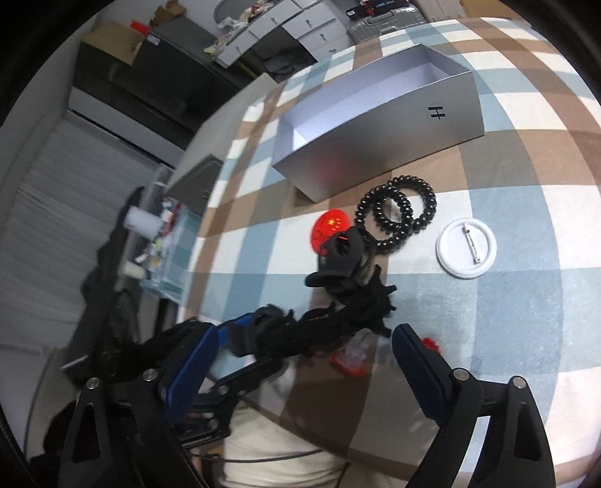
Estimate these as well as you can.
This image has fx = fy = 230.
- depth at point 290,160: 178 mm
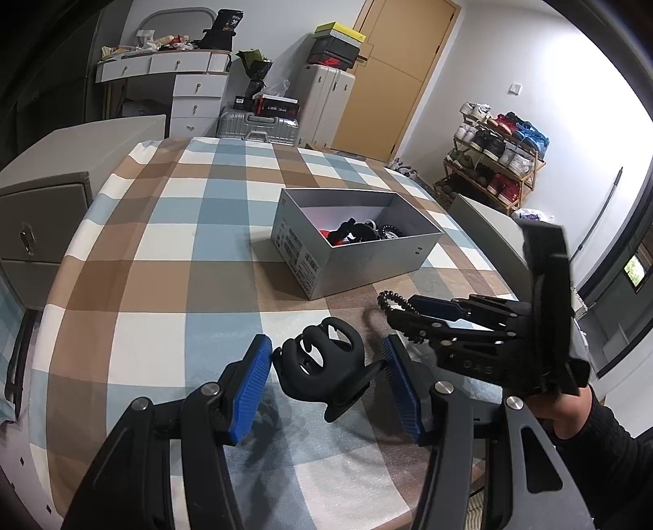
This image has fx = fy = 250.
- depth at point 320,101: 1361 mm
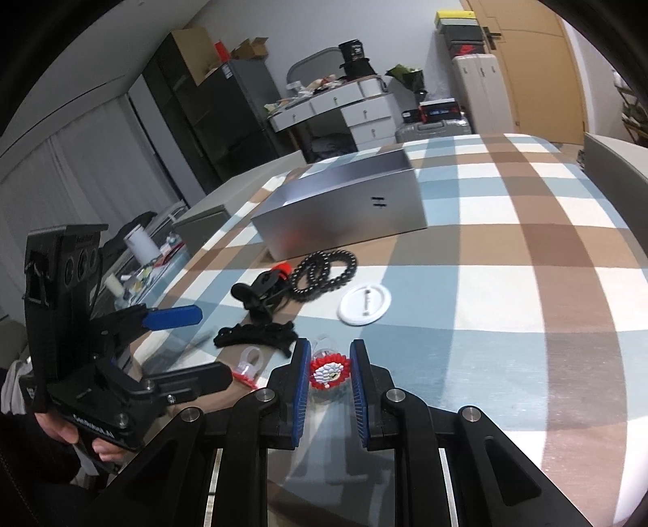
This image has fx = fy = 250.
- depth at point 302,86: 1522 mm
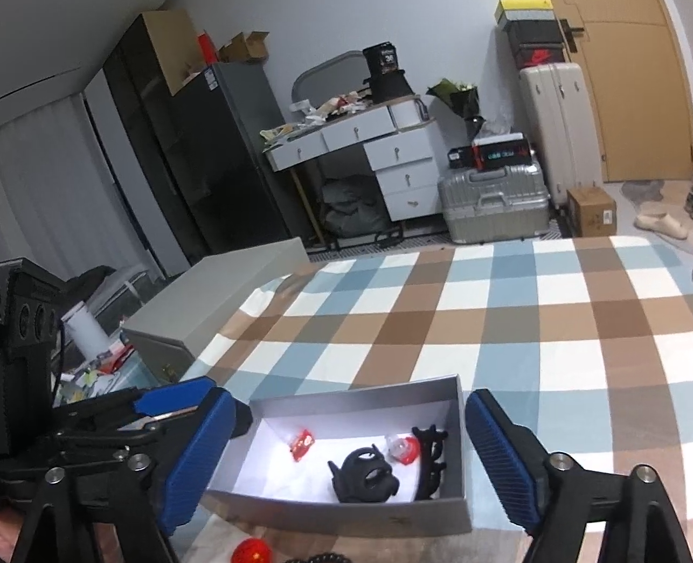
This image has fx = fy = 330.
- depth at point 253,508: 190 mm
